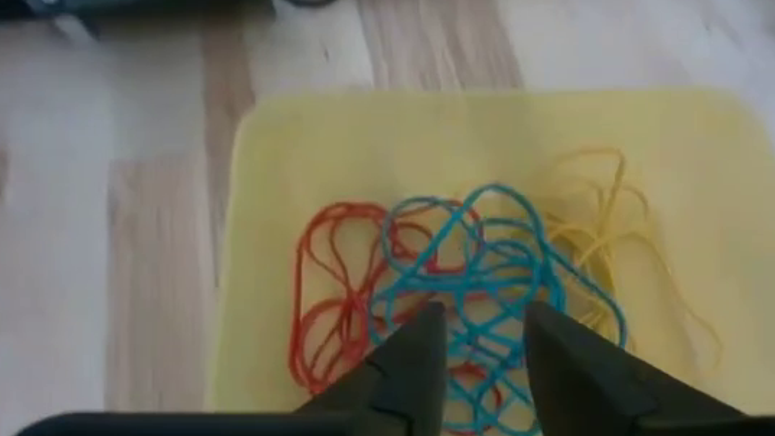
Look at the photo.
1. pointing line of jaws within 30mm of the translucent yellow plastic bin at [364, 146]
no
